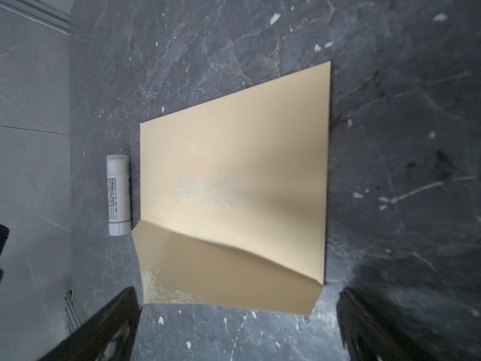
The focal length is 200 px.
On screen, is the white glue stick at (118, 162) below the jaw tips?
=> no
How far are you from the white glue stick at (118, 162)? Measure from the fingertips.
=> 236 millimetres
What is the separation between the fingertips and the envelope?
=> 60 millimetres
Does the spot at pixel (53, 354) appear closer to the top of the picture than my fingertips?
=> no
